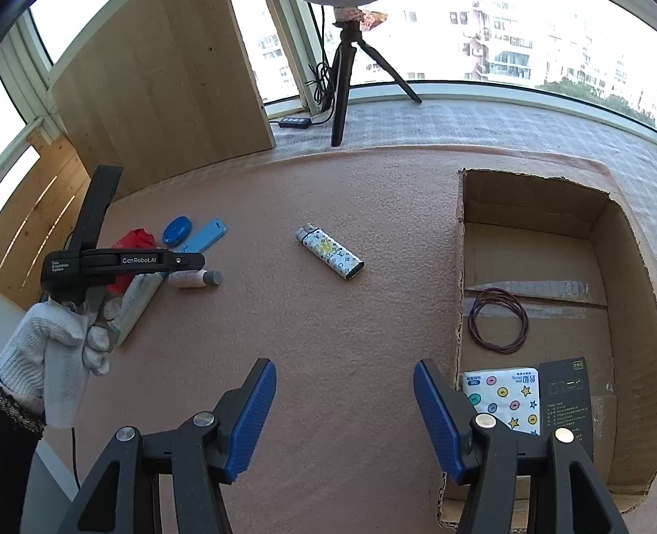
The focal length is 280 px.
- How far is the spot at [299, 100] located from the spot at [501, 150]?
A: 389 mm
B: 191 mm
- A
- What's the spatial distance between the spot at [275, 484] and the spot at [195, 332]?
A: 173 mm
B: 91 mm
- A
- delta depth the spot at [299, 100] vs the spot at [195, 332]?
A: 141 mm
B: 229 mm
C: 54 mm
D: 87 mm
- B
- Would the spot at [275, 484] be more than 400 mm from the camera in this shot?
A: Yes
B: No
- B
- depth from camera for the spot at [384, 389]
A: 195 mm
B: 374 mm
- A
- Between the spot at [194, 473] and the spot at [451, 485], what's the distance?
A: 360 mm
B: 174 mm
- B
